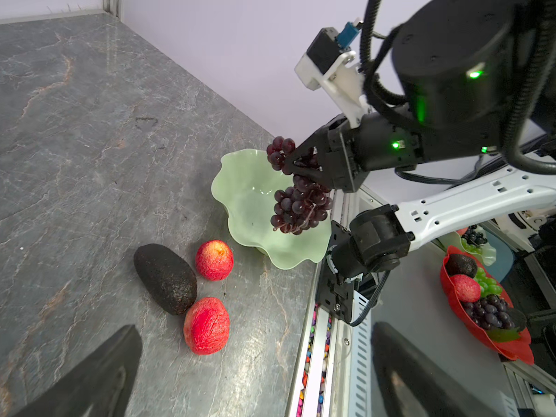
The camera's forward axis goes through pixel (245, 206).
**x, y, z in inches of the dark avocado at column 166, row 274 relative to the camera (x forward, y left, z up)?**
(10.7, 3.8, -3.0)

